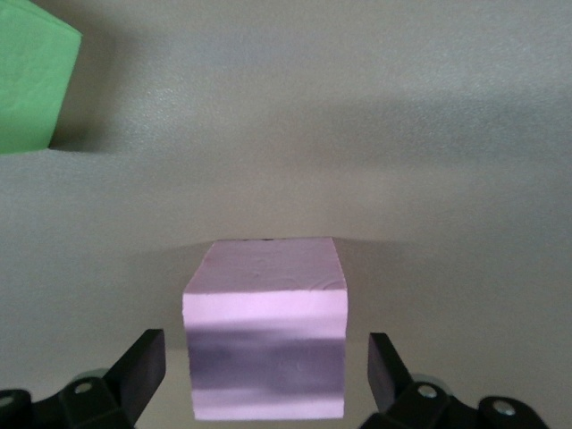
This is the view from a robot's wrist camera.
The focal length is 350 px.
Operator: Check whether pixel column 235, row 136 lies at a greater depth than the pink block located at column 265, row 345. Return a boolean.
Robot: True
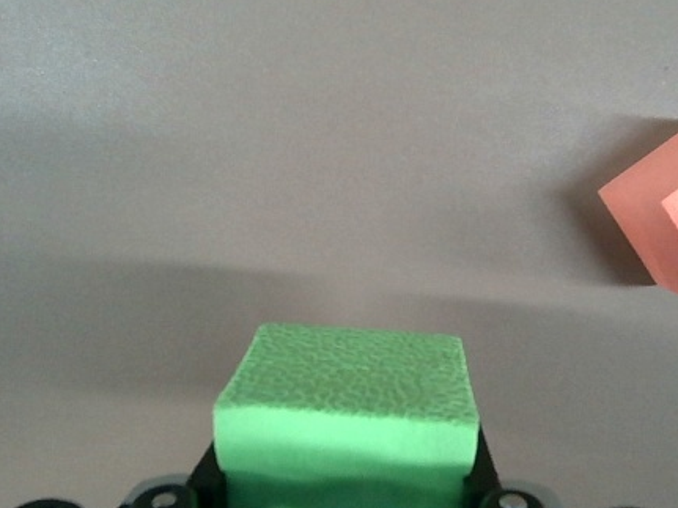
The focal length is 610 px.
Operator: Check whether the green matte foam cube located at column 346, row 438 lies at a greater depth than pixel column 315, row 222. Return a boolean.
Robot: False
